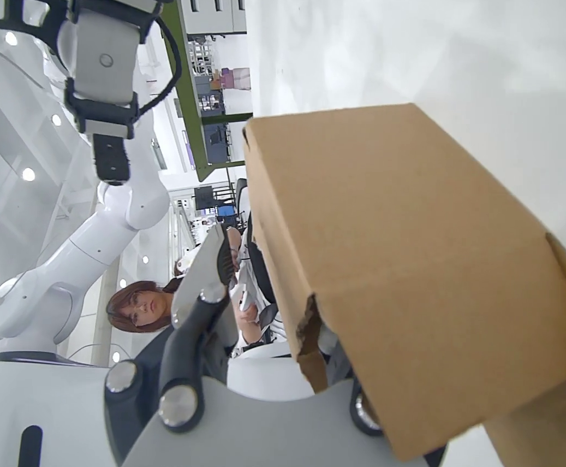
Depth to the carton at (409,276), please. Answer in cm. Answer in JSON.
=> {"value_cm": 6.3}
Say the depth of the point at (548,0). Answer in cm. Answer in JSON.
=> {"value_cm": 5.8}
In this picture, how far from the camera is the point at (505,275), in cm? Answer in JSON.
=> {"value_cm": 6.5}
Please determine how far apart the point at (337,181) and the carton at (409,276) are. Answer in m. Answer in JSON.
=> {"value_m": 0.038}
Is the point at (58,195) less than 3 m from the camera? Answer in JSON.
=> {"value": false}
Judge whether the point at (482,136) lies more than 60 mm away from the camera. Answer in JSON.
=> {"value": true}
